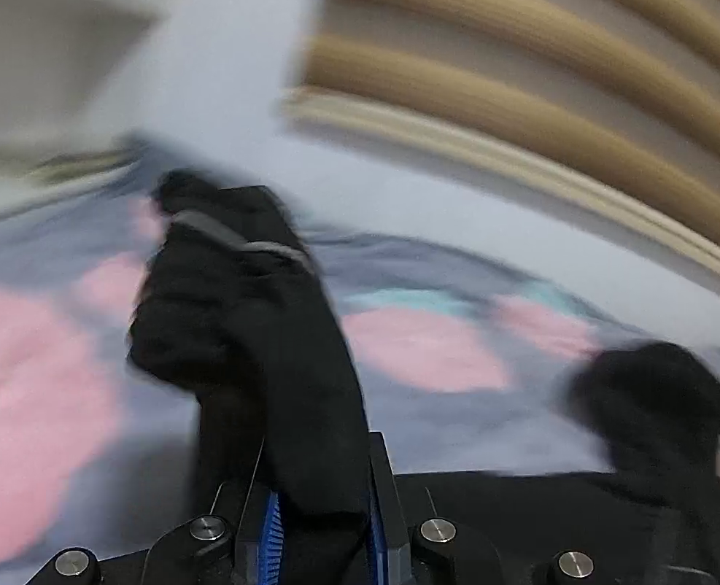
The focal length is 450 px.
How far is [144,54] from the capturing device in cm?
80.9

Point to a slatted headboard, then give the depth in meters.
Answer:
[557,44], 0.723 meters

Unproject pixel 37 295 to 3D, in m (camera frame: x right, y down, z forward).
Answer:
(-0.344, -0.003, 0.391)

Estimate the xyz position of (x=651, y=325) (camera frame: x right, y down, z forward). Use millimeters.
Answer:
(724, 69, 940)

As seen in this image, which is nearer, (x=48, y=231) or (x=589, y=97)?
(x=48, y=231)

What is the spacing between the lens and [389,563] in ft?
0.213

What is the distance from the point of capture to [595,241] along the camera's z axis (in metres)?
0.883

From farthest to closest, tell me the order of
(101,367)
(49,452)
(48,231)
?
(48,231)
(101,367)
(49,452)

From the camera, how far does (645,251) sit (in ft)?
2.877

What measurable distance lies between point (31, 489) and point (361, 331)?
0.410 metres

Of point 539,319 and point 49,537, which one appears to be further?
point 539,319

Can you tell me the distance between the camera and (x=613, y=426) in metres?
0.480

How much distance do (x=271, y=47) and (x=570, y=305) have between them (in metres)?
0.808

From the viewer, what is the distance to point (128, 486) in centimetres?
24.4

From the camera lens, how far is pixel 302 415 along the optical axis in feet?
0.311

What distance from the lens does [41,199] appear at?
57.7 cm

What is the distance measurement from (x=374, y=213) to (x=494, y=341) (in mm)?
387

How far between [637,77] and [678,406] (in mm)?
652
